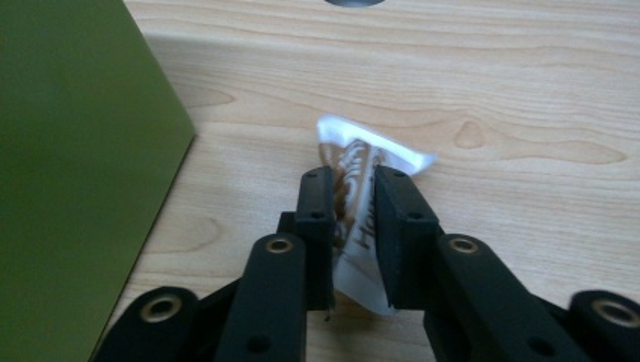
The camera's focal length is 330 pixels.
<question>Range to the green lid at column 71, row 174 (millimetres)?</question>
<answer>Depth: 83 millimetres.</answer>
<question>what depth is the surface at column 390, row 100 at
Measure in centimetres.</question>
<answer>About 14.7 centimetres.</answer>
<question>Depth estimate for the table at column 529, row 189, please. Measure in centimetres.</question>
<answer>I'd say 12.2 centimetres.</answer>
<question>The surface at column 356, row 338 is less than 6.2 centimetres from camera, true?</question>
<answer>no</answer>
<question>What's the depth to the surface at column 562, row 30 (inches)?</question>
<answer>It's about 6.5 inches away.</answer>
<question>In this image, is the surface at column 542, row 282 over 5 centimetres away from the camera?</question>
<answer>yes</answer>
